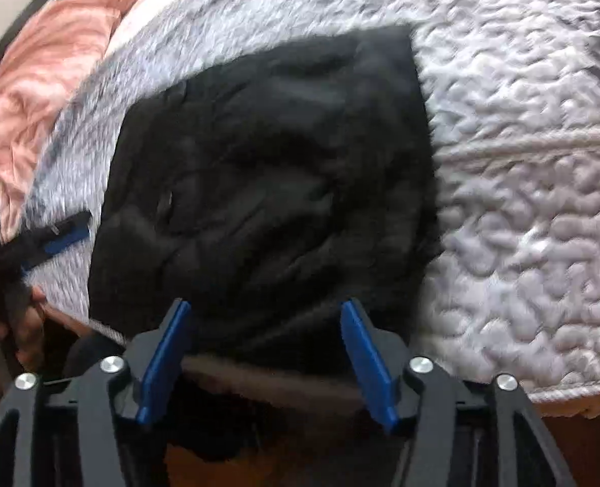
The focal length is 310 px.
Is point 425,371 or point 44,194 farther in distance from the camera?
point 44,194

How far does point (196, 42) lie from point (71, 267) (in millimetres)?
486

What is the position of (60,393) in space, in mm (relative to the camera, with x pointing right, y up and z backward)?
(-67, -45, -62)

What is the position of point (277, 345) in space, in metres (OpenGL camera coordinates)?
(-0.013, -0.062, -0.183)

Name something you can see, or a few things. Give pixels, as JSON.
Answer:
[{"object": "pants", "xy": [264, 170]}]

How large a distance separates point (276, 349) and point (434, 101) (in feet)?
0.688

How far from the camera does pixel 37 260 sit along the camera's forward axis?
18.8 centimetres

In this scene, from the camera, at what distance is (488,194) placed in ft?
0.564

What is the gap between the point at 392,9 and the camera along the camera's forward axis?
0.240 m

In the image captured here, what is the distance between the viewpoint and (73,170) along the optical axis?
0.588 metres

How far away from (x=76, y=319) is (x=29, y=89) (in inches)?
31.87

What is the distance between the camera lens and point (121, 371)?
0.071 m

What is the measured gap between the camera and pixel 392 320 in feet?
0.550

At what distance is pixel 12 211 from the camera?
56.7 cm

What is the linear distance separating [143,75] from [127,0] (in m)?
1.034

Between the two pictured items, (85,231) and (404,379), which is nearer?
(404,379)

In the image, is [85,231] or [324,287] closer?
[324,287]

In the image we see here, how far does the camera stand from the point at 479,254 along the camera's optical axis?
0.557ft
